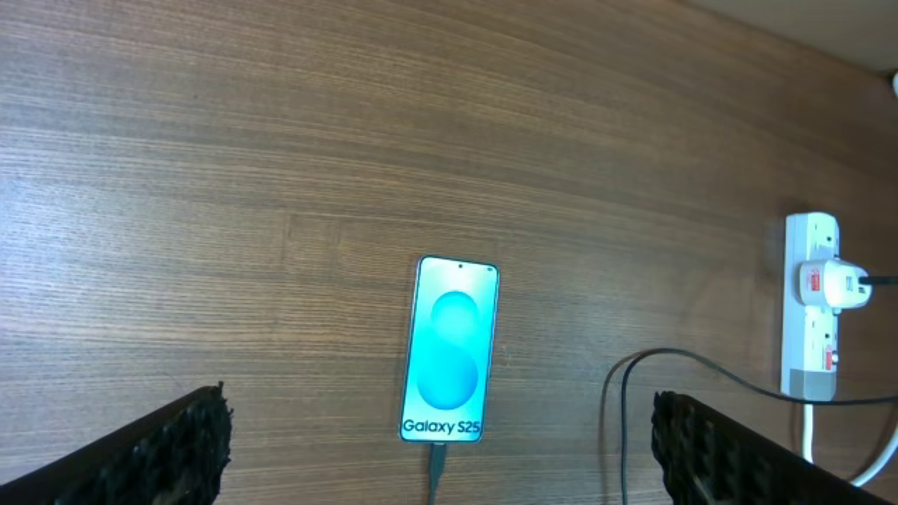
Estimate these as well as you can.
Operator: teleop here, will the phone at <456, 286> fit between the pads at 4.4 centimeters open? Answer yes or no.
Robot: no
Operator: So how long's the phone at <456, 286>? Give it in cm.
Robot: 14.4 centimeters end to end.
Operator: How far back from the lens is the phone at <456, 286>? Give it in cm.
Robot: Maybe 37.2 centimeters.
